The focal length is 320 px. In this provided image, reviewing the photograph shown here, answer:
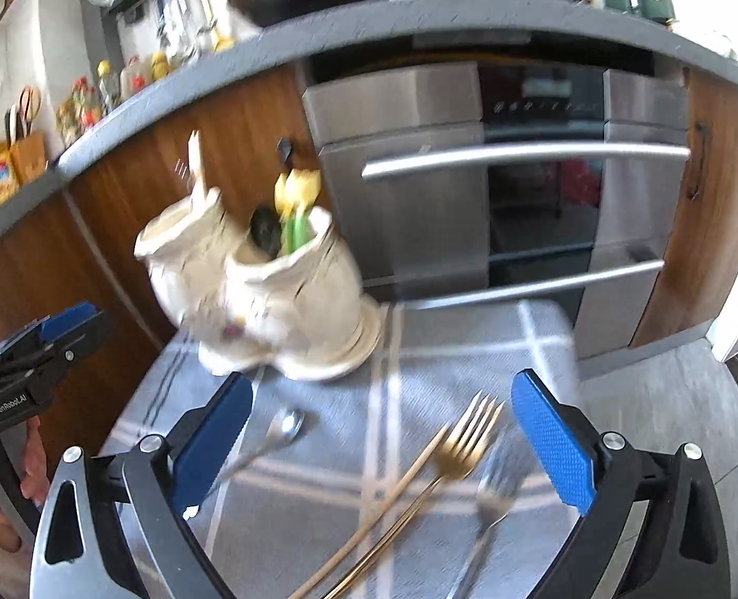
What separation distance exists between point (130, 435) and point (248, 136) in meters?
0.373

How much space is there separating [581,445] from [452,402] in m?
0.165

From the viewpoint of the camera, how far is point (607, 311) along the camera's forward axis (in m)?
0.523

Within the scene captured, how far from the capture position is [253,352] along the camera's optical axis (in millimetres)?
270

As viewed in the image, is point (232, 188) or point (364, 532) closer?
point (364, 532)

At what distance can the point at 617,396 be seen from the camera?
623 mm

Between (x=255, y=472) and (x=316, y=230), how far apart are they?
0.618ft

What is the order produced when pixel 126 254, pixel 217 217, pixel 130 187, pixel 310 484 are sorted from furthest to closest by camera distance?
1. pixel 126 254
2. pixel 130 187
3. pixel 217 217
4. pixel 310 484

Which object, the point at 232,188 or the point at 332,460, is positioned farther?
the point at 232,188

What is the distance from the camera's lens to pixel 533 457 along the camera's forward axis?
0.173 m

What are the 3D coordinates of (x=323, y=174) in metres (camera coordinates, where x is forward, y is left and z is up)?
(0.382, 0.059, 0.156)

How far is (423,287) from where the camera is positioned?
49.6 cm

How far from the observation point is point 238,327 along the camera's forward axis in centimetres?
23.6

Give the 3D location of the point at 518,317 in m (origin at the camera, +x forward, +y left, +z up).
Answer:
(0.268, -0.133, -0.017)

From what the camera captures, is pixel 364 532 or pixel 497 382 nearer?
pixel 364 532

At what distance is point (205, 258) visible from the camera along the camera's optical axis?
0.214m

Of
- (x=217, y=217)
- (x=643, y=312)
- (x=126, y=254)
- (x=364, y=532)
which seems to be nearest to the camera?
(x=364, y=532)

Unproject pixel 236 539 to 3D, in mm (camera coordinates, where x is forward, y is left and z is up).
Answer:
(168, 95, -171)

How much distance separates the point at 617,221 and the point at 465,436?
0.446 meters

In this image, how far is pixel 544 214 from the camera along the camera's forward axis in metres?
0.405

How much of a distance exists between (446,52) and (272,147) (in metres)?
0.286

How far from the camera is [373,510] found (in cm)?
17.6

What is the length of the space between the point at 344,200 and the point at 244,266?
0.722 feet
